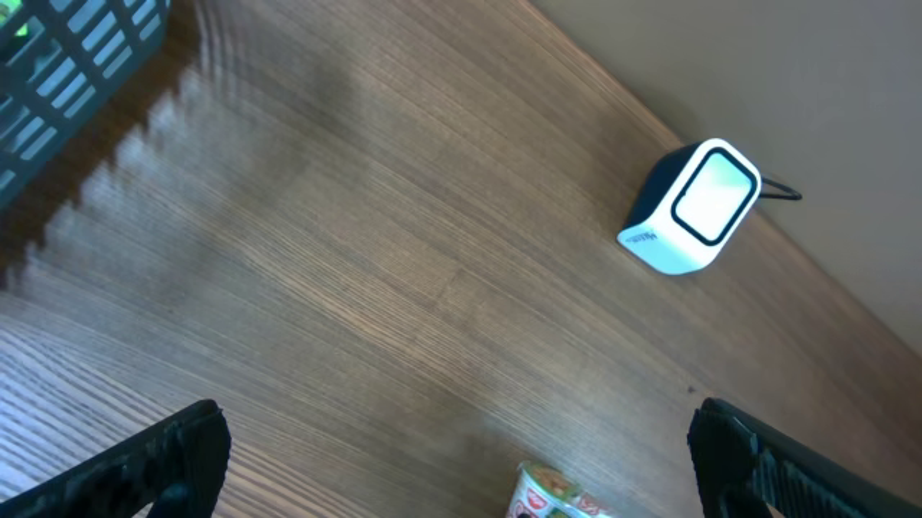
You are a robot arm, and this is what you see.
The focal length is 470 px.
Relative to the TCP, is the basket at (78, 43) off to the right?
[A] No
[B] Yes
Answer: [A] No
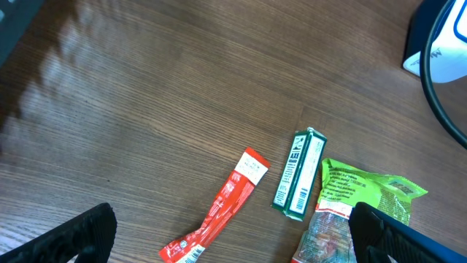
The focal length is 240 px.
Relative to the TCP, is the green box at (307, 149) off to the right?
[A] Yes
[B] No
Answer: [A] Yes
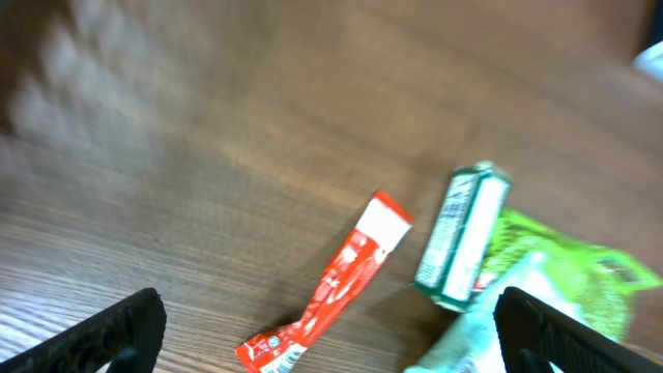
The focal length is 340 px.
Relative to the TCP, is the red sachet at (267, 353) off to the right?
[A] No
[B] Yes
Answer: [A] No
